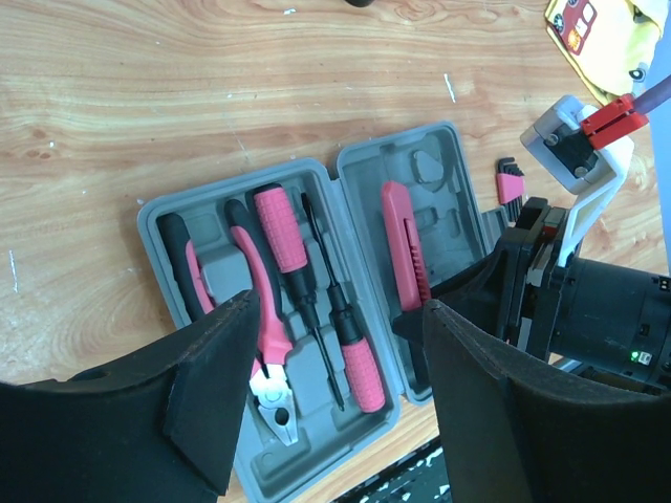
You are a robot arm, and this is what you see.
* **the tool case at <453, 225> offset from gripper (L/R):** Right 9 cm.
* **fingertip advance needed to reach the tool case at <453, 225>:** 17 cm.
